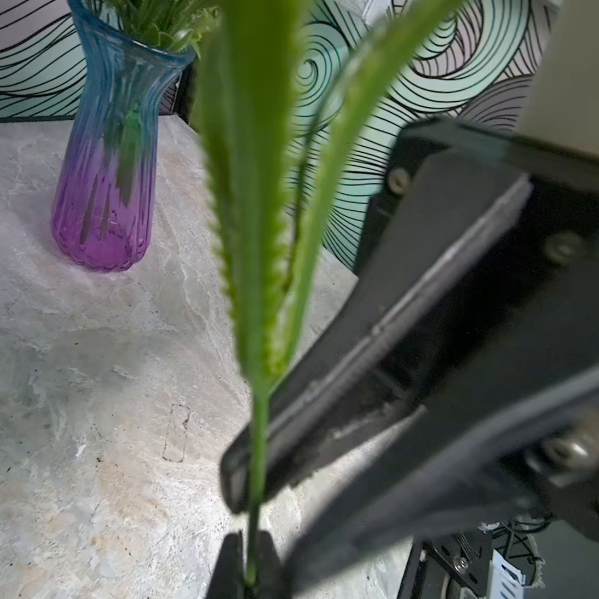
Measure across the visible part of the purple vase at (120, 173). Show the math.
Real size ≈ 21.2 cm
Edge pixels: (113, 270), (130, 38)
Size in pixels = √((130 − 113)² + (270 − 38)²) = 233 px
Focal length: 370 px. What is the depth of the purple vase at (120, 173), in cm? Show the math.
Distance = focal length × real size ÷ size in pixels = 370 × 21.2 ÷ 233 = 33.7 cm
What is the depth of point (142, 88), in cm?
30.0
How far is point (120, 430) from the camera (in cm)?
32.9
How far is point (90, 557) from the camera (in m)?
0.266
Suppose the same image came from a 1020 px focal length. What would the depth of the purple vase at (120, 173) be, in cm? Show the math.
Distance = focal length × real size ÷ size in pixels = 1020 × 21.2 ÷ 233 = 92.8 cm
